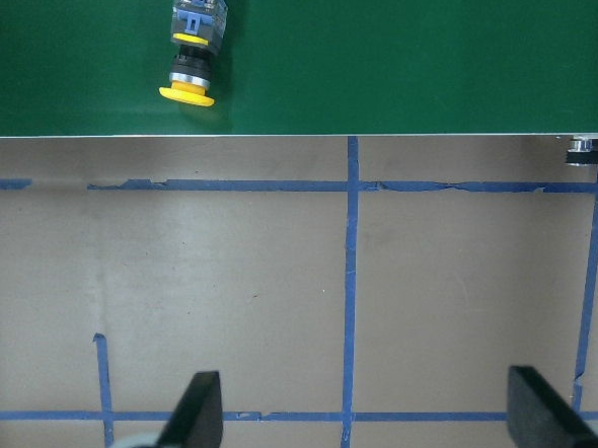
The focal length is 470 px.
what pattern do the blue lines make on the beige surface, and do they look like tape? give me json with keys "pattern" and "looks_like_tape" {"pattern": "grid", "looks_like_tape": true}
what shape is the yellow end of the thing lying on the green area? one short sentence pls it's a round, flat disc.
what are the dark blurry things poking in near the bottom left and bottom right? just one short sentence they look like the gripper's own fingers.
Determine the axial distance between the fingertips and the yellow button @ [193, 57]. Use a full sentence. The fingertips would draw level with the yellow button @ [193, 57] after a forward move of 7.7 in.
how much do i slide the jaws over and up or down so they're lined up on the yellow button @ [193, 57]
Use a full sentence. The in-plane displacement between the gripper axis and the yellow button @ [193, 57] amounts to 4.3 in left and 5.8 in up.
